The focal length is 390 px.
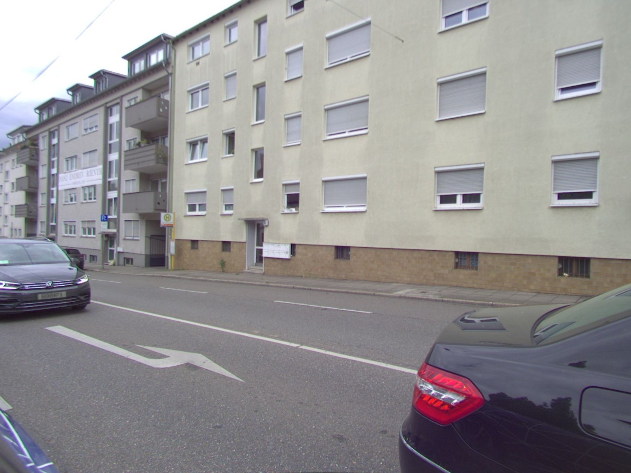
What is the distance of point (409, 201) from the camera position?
1361cm

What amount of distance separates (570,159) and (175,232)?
2003 centimetres

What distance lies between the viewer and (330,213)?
15882 millimetres

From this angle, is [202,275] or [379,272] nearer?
[379,272]

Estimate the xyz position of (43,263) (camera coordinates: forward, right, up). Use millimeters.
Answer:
(8779, -5941, -578)

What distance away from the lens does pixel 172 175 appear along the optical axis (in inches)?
935

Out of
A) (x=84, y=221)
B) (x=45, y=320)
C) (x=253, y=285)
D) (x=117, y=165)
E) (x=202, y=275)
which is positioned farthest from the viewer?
(x=84, y=221)

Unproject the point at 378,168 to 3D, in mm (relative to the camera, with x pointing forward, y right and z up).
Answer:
(14458, 2345, 2453)

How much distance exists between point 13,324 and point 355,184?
36.6 feet

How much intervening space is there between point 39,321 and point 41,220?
127 feet

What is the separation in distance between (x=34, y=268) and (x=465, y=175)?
11755 millimetres

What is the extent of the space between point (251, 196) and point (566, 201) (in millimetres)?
13058

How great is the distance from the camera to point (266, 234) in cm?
1832

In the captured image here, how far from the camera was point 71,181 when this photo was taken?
34.8 metres

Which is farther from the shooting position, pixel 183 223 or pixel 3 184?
pixel 3 184

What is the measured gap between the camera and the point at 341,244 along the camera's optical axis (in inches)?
610

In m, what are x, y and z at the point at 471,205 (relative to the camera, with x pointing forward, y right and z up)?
(12.39, 4.98, 0.95)

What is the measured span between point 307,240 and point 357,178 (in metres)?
3.42

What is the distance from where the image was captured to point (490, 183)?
468 inches

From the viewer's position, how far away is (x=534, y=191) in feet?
36.4

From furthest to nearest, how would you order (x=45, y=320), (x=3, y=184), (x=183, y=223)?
(x=3, y=184) > (x=183, y=223) > (x=45, y=320)

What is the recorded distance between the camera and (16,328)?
23.4 ft

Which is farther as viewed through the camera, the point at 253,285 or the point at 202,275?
the point at 202,275
